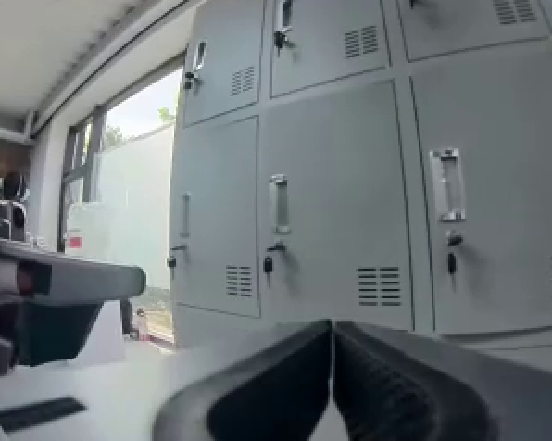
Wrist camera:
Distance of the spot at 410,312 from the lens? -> I'd say 39.3 cm.
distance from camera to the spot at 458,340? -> Its depth is about 35.0 cm.
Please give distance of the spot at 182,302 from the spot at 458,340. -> Estimated: 60.3 cm.
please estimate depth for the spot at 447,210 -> 35.2 cm from the camera.
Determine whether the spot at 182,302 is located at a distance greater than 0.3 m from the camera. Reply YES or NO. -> YES
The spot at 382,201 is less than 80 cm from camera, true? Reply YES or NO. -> YES
